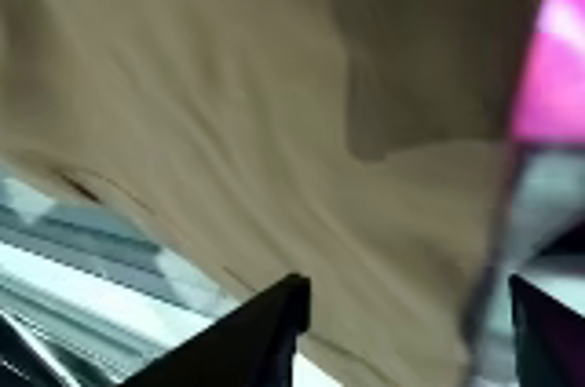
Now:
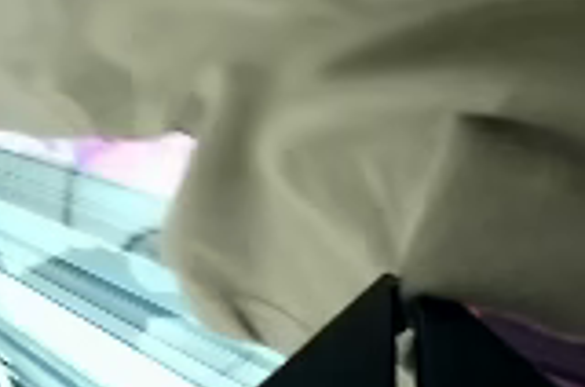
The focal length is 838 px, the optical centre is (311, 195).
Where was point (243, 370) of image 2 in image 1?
[168, 262]
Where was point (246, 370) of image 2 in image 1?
[171, 261]
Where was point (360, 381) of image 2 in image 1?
on the gripper
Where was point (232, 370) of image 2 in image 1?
[161, 264]
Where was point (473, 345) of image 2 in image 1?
on the gripper
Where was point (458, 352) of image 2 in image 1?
on the gripper
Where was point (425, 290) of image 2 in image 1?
on the gripper
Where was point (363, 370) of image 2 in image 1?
on the gripper
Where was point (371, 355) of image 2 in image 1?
on the gripper
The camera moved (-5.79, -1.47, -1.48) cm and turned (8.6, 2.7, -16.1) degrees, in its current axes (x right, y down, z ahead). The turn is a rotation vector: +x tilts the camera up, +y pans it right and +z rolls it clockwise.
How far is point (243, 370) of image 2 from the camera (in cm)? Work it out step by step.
Match in image 1: (168, 262)
Lens distortion: small
Without the rotation = (168, 262) rotated by (-8.6, -2.7, 16.1) degrees = (93, 341)
Shift in x = 93 − 243 = -150 px
Pixels from centre = 93 − 311 = -218 px
Depth = (focal length × move right − pixels from centre × move ahead) ÷ shift = (838 × (-5.79) − (-218) × (-1.48)) ÷ (-150) = (-4852.02 − 322.64) ÷ (-150) = -5174.66 ÷ (-150) = 34.5 cm
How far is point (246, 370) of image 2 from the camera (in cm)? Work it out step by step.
Match in image 1: (171, 261)
Lens distortion: small
Without the rotation = (171, 261) rotated by (-8.6, -2.7, 16.1) degrees = (96, 341)
Shift in x = 96 − 246 = -150 px
Pixels from centre = 96 − 311 = -215 px
Depth = (focal length × move right − pixels from centre × move ahead) ÷ shift = (838 × (-5.79) − (-215) × (-1.48)) ÷ (-150) = (-4852.02 − 318.2) ÷ (-150) = -5170.22 ÷ (-150) = 34.5 cm
